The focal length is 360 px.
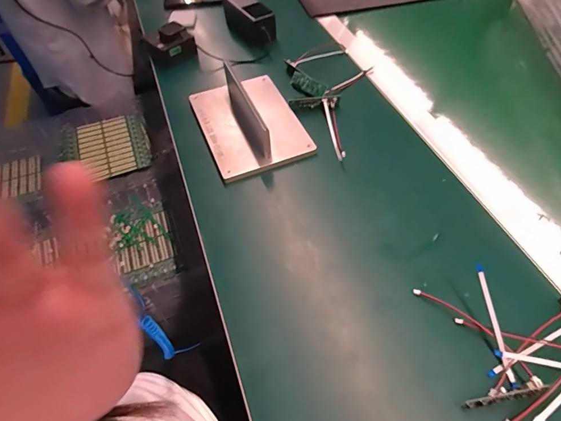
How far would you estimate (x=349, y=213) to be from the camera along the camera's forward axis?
0.460 metres

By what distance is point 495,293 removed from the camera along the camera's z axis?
14.78 inches

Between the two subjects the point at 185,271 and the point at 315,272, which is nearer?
the point at 315,272

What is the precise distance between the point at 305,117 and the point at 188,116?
18.7 centimetres

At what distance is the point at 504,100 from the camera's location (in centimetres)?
81.7

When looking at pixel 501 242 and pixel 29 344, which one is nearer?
pixel 29 344

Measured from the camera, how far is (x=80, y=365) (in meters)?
0.134

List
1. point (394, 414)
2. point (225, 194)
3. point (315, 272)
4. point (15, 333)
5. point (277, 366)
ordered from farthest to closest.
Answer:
point (225, 194) → point (315, 272) → point (277, 366) → point (394, 414) → point (15, 333)

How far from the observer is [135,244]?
700 mm

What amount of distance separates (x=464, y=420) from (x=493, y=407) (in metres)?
0.030

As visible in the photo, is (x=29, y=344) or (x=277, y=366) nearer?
(x=29, y=344)

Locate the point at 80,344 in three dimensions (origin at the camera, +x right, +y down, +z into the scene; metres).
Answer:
(-0.070, 0.047, 0.129)

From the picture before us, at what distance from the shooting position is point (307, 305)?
392 millimetres

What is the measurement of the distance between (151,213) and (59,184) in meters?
0.687

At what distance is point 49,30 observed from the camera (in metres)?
0.892

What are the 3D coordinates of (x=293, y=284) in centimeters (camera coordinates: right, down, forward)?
(1.4, 8.3, 40.7)

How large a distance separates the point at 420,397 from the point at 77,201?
34.2 centimetres

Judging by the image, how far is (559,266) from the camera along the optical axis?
0.398 m

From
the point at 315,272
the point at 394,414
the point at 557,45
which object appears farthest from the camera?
the point at 557,45

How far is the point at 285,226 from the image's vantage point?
0.453m

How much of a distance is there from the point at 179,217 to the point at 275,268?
372 millimetres

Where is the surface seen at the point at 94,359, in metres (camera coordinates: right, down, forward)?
(-0.069, 0.056, 0.137)

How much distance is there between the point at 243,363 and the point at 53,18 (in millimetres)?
1012
